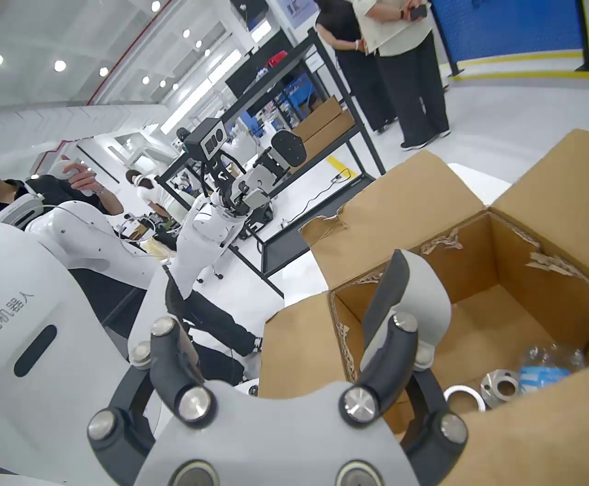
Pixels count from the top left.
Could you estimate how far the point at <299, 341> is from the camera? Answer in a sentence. Measured from the camera, the point at <299, 341> is 0.298 meters away.
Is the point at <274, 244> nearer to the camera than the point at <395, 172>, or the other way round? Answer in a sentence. From the camera's viewpoint, the closer of the point at <395, 172> and the point at <274, 244> is the point at <395, 172>.
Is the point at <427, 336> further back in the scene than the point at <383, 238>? No.
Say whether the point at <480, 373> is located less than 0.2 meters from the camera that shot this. No.
